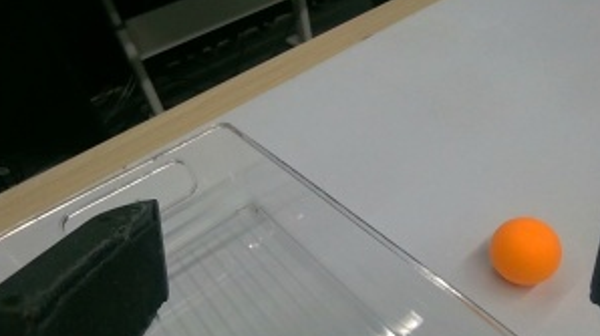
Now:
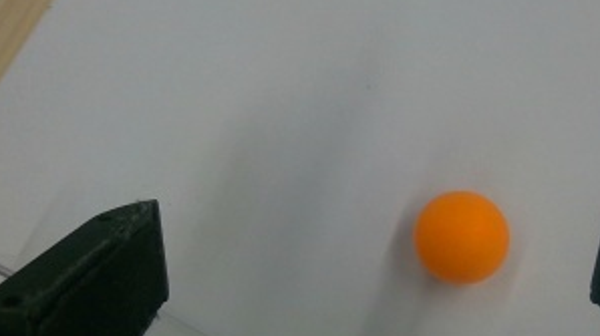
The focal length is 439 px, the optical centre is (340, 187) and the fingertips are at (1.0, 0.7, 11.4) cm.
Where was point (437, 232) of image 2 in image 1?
[505, 242]
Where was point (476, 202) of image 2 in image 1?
[537, 225]
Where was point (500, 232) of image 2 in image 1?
[554, 248]
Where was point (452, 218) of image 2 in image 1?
[517, 234]
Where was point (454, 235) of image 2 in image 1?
[519, 242]
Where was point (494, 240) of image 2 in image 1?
[548, 254]
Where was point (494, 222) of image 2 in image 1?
[550, 240]
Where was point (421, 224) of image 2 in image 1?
[495, 237]
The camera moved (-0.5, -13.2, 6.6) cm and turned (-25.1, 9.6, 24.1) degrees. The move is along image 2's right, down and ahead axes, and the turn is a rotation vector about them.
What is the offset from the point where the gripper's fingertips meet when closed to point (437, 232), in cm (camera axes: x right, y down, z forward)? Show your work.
Match in image 1: (505, 242)
Lens distortion: small
Without the rotation = (505, 242) rotated by (25.1, -9.6, -24.1) degrees = (402, -8)
Shift in y = -8 - 232 = -240 px
Pixels from centre = -8 - 187 = -195 px
Depth = (focal length × move down - pixels from centre × move ahead) / shift = (439 × (-13.2) - (-195) × 6.6) / (-240) = (-5794.8 - (-1287)) / (-240) = -4507.8 / (-240) = 18.8 cm
Right of the camera = (x - centre x) × depth / focal length = (437 - 340) × 18.8 / 439 = 4.2 cm
Down from the camera = (y - centre y) × depth / focal length = (232 - 187) × 18.8 / 439 = 1.9 cm
From the fingertips = (right, down, depth) - fingertips = (4.2, 1.9, 18.8) - (1.0, 0.7, 11.4) = (3.2, 1.2, 7.4) cm
Would closing now pinch that exact spot? no
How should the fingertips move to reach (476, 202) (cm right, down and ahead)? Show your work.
Match in image 1: (537, 225)
Lens distortion: small
Without the rotation = (537, 225) rotated by (25.1, -9.6, -24.1) degrees = (426, -40)
Shift in y = -40 - 202 = -242 px
Pixels from centre = -40 - 187 = -227 px
Depth = (focal length × move down - pixels from centre × move ahead) / shift = (439 × (-13.2) - (-227) × 6.6) / (-242) = (-5794.8 - (-1498.2)) / (-242) = -4296.6 / (-242) = 17.8 cm
Right of the camera = (x - centre x) × depth / focal length = (476 - 340) × 17.8 / 439 = 5.5 cm
Down from the camera = (y - centre y) × depth / focal length = (202 - 187) × 17.8 / 439 = 0.6 cm
From the fingertips = (right, down, depth) - fingertips = (5.5, 0.6, 17.8) - (1.0, 0.7, 11.4) = (4.5, -0.1, 6.4) cm
Would closing now pinch that exact spot? no
